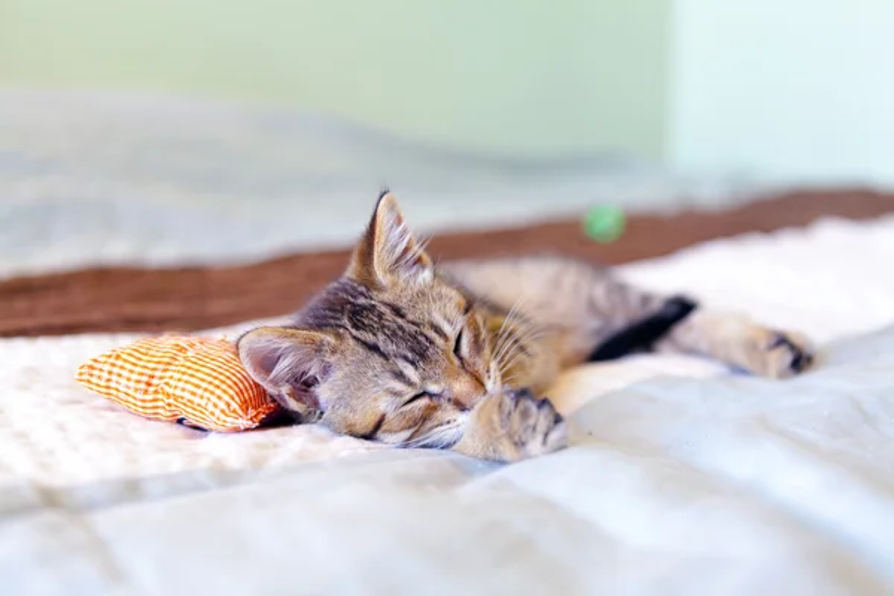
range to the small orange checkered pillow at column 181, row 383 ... 17 inches
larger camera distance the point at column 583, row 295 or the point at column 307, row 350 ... the point at column 583, row 295
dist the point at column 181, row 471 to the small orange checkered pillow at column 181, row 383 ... 2 inches
